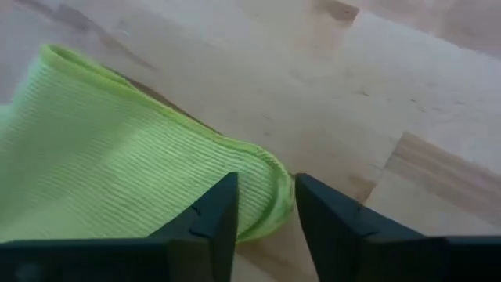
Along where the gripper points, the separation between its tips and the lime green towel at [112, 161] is 2.4 cm.
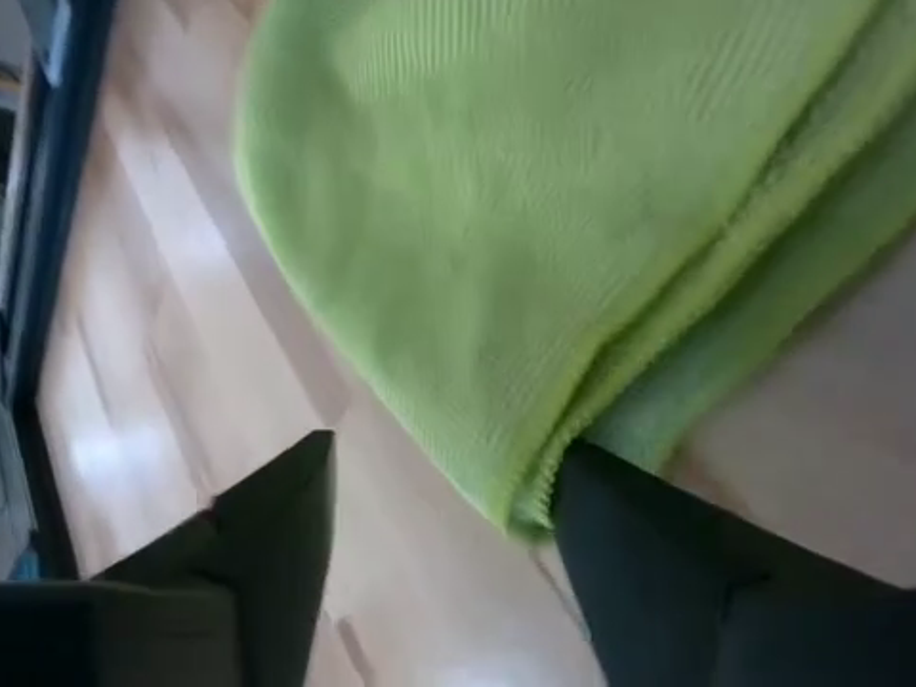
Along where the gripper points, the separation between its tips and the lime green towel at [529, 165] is 3.0 cm.
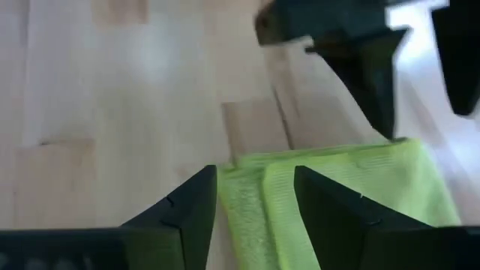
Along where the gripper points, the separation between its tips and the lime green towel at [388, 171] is 6.0 cm.
